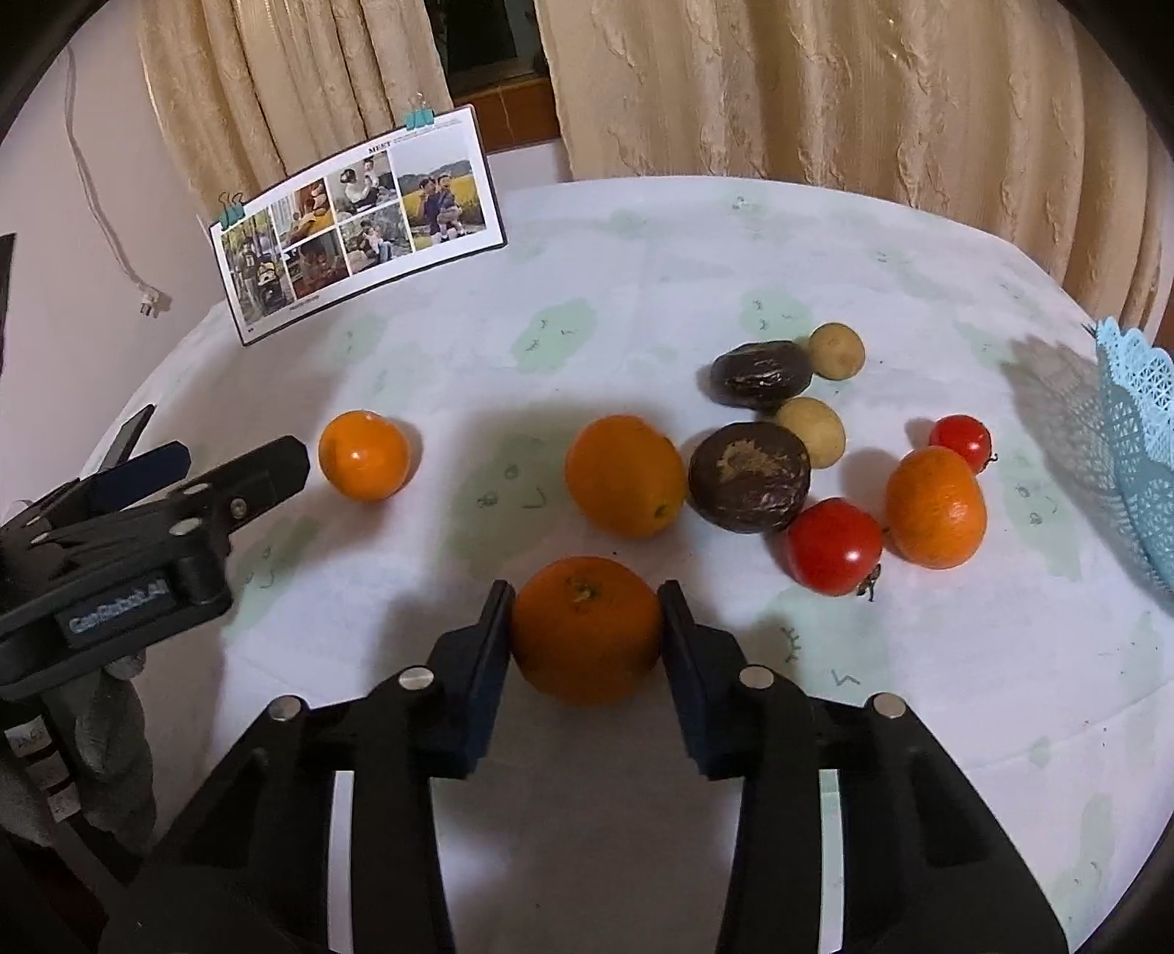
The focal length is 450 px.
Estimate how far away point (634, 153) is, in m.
0.543
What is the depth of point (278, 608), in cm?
14.7
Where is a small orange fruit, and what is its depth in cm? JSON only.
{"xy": [585, 627], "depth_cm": 9.6}
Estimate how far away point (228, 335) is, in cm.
41.2
